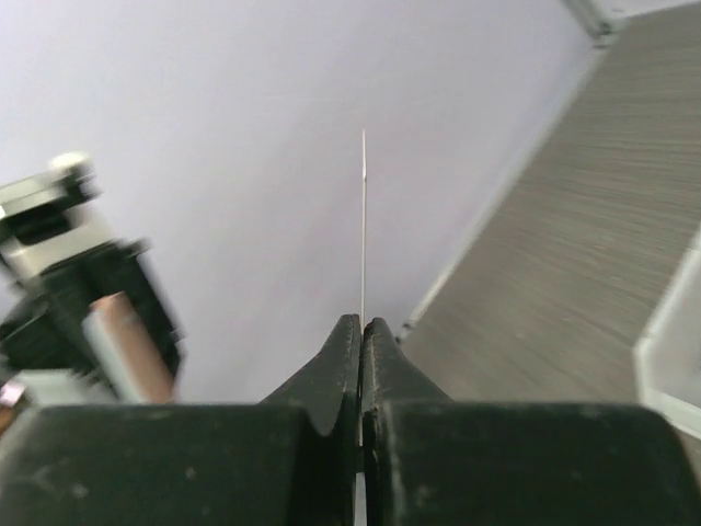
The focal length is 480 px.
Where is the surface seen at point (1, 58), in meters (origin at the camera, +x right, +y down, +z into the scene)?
(-0.448, -0.263, 0.625)

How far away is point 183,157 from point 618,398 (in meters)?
0.648

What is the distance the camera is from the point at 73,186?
32.3cm

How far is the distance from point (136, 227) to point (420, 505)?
776mm

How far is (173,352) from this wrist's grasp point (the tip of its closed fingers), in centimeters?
25.1

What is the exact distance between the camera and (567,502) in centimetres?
2.9

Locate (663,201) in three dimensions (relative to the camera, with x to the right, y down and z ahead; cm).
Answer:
(35.6, -7.0, 52.1)

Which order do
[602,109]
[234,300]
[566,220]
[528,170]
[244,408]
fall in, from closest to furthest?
1. [244,408]
2. [566,220]
3. [602,109]
4. [528,170]
5. [234,300]

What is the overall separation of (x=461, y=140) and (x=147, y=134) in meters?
0.515

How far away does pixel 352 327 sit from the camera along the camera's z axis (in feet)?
0.428

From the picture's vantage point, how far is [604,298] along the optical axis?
20.56 inches

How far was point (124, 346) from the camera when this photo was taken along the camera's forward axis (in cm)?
31.3

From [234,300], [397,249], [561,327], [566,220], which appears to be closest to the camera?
[561,327]

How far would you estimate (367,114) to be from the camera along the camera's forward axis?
780mm

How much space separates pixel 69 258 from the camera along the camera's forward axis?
326 mm

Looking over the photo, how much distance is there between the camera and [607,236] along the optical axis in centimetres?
56.1

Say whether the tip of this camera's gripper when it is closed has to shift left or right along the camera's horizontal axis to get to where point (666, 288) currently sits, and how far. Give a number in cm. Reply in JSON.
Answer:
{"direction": "right", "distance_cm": 32.0}

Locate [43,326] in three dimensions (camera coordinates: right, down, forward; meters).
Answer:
(-0.257, 0.053, 0.404)

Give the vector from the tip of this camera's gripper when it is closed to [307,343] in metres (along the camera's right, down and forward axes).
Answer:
(-0.082, 0.129, 0.728)

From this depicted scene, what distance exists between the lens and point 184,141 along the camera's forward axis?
0.714 m

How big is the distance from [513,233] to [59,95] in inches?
26.18

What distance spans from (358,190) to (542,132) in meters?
0.321

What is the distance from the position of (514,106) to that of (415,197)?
24.6 centimetres

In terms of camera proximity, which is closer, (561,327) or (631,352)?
(631,352)

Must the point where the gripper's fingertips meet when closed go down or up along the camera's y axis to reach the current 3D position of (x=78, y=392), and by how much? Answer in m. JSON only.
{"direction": "down", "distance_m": 0.100}

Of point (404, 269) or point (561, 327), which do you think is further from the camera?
point (404, 269)

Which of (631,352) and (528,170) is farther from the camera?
(528,170)
